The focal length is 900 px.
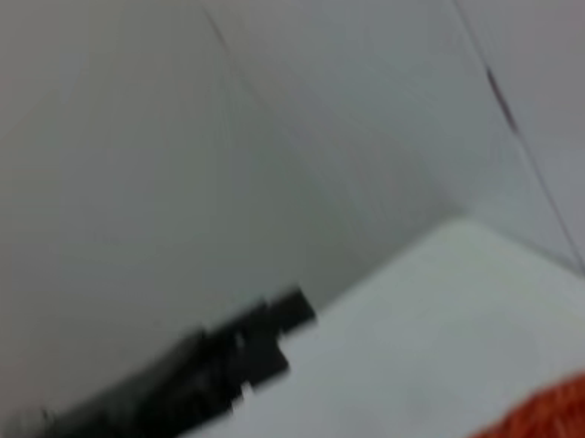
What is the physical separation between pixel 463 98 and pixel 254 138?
1.769 ft

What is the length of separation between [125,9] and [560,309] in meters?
0.609

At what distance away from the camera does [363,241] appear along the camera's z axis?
115.0 cm

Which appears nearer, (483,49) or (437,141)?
(483,49)

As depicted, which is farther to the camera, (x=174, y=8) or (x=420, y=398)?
(x=174, y=8)

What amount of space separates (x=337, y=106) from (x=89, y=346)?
0.477m

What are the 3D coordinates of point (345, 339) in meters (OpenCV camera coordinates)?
(0.048, 0.111, 0.822)

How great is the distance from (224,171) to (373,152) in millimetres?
300

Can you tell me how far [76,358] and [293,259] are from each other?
302mm

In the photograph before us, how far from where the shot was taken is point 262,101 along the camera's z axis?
3.728ft

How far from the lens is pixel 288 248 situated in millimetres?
1205

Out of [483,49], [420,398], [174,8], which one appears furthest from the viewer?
[174,8]

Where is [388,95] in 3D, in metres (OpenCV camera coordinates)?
(0.081, -0.105, 0.757)

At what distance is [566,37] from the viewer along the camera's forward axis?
47.1cm

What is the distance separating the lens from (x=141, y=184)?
110.9 centimetres

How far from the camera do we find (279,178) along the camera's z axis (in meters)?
1.169

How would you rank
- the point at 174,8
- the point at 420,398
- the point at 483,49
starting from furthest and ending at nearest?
the point at 174,8, the point at 420,398, the point at 483,49

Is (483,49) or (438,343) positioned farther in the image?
(438,343)

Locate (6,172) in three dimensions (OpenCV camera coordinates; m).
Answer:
(-0.321, -0.052, 1.046)

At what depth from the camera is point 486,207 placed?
2.367 ft

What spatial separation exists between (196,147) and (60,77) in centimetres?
17.9

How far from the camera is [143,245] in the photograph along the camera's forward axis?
44.62 inches

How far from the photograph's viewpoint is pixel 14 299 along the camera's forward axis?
3.598ft
